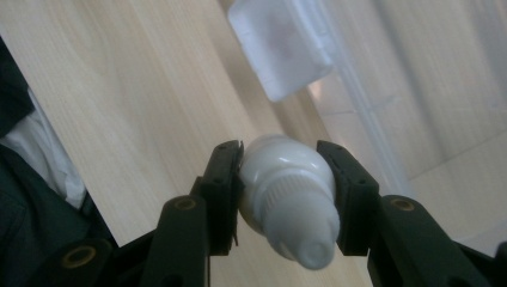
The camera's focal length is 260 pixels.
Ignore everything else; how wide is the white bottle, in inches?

1.1 inches

